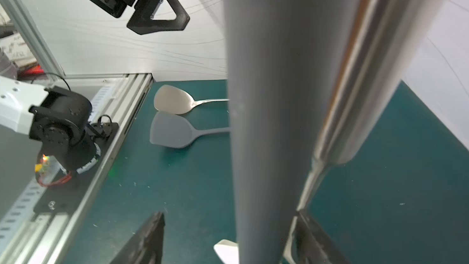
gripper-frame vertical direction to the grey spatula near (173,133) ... Down.
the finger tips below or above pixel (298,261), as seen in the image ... Above.
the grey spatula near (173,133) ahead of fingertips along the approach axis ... 0.336 metres.
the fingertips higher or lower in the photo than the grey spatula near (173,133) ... Lower.
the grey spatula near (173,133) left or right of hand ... Left.
